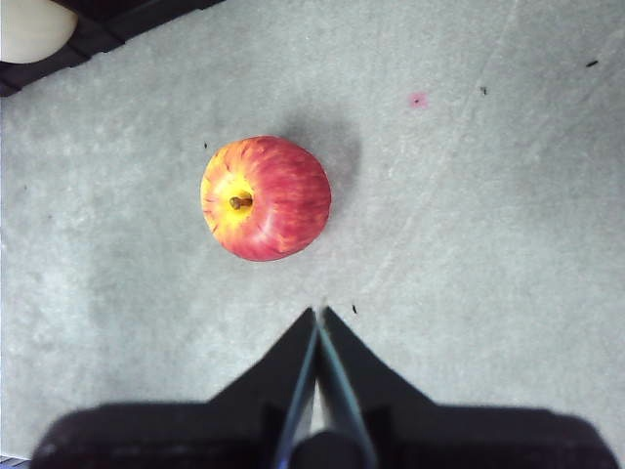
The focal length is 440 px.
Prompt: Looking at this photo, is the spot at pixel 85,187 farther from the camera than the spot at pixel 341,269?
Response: yes

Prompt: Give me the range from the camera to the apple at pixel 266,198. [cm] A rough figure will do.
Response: 24 centimetres

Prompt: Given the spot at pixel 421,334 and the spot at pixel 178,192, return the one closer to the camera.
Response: the spot at pixel 421,334

